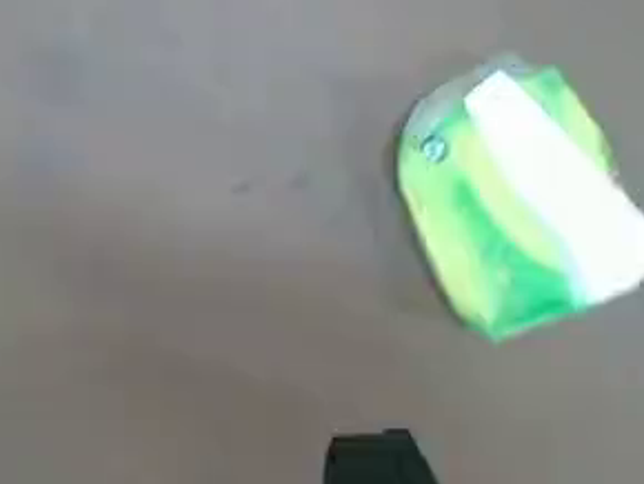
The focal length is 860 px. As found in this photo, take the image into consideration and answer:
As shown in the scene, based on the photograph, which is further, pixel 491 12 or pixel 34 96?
pixel 491 12

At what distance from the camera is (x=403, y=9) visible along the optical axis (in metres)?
0.505

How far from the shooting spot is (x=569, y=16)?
52.2 cm

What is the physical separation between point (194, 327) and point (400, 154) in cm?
15.8

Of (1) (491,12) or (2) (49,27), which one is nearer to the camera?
(2) (49,27)

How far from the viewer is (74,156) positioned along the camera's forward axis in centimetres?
48.7

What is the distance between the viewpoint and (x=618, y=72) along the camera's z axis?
53.1 cm

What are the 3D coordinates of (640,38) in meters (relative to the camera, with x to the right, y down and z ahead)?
(0.187, -0.121, 0.530)

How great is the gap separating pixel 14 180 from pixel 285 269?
16.8cm

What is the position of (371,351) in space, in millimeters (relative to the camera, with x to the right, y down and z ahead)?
(28, 65, 532)

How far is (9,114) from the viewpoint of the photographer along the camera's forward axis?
477 millimetres

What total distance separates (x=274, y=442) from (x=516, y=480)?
0.496 ft

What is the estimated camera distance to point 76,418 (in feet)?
1.673

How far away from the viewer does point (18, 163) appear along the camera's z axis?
482 millimetres

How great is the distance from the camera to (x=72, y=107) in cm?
48.2

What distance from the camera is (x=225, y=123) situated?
19.61 inches

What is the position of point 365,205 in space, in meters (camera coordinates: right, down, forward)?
(0.024, -0.022, 0.519)

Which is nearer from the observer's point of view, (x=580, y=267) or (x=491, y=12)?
(x=580, y=267)

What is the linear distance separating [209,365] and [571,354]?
22.0cm

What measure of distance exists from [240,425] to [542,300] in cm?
18.9

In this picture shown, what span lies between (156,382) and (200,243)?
0.291ft
